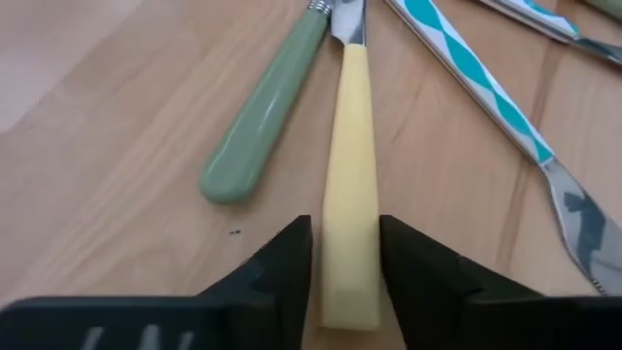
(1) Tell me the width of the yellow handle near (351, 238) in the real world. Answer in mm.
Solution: To fit around the yellow handle near (351, 238), the fingers should spread 17 millimetres.
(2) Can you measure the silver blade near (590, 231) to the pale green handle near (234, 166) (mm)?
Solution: The silver blade near (590, 231) and the pale green handle near (234, 166) sit about 134 millimetres from each other.
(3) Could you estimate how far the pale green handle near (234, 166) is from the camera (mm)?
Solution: The distance between the lens and the pale green handle near (234, 166) is 109 millimetres.
